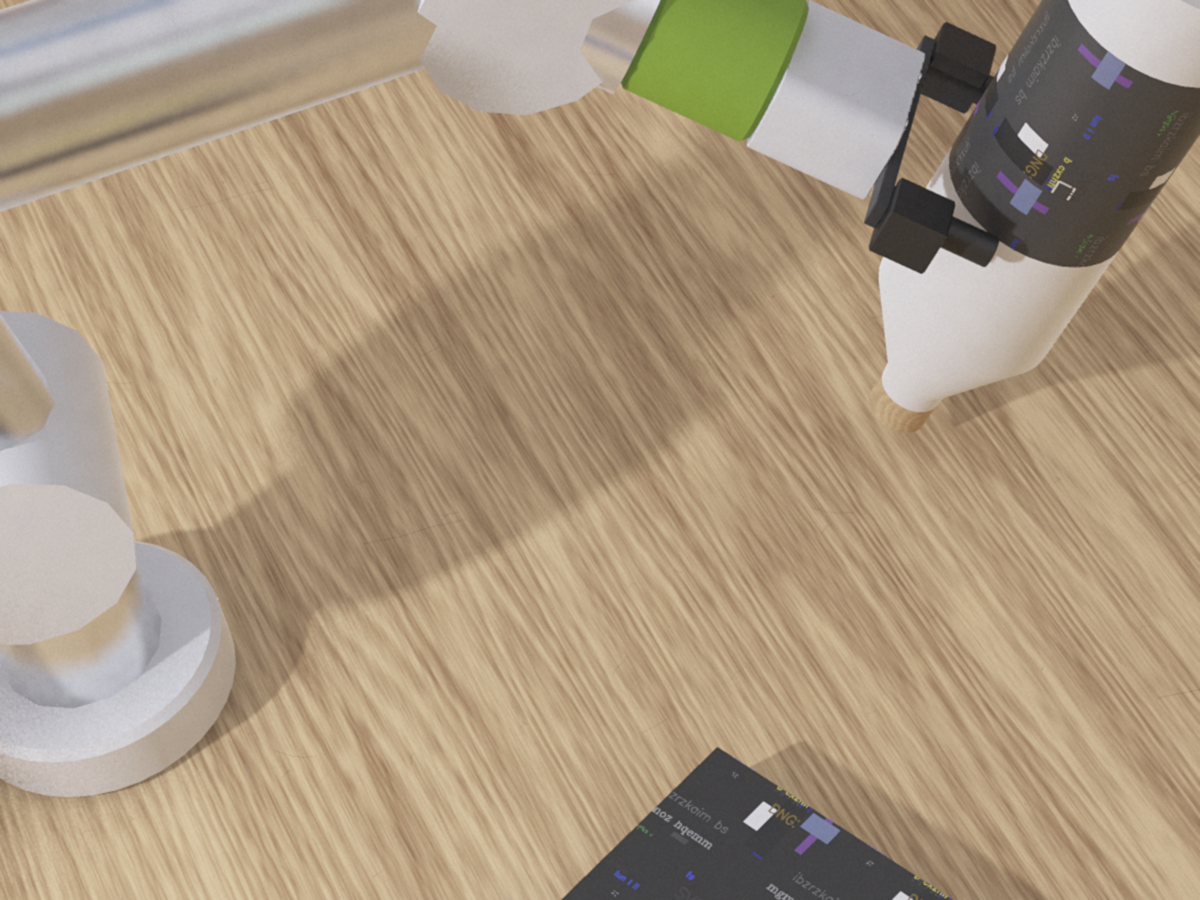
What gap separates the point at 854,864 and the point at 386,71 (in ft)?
1.29

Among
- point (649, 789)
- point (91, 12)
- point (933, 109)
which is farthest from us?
point (933, 109)

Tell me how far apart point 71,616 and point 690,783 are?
282 mm

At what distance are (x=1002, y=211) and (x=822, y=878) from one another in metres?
0.30

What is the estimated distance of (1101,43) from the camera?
136.0cm

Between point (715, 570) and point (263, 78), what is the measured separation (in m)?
0.34

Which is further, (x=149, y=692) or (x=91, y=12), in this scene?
(x=149, y=692)

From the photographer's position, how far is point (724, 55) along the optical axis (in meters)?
1.42

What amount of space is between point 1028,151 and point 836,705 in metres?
0.27

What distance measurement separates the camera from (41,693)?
151.5 centimetres

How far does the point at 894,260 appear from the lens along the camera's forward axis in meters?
1.43

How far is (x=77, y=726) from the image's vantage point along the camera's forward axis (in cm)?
151.1

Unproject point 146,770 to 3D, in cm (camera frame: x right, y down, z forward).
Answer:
(-20.9, 14.8, 152.1)

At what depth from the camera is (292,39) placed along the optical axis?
1.37 meters

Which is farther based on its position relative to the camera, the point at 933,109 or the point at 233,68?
the point at 933,109

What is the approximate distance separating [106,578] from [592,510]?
0.26 meters

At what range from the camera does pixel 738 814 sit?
142.9 cm

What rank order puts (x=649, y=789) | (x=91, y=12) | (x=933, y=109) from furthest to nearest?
(x=933, y=109) → (x=649, y=789) → (x=91, y=12)

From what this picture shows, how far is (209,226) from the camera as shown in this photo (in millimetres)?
1777

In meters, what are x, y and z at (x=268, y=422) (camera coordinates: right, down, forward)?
(-0.168, -0.014, 1.671)

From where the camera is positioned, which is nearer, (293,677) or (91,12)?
(91,12)

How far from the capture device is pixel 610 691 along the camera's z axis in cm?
151.9

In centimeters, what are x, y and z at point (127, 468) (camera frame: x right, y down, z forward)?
(-23.9, 0.9, 166.6)
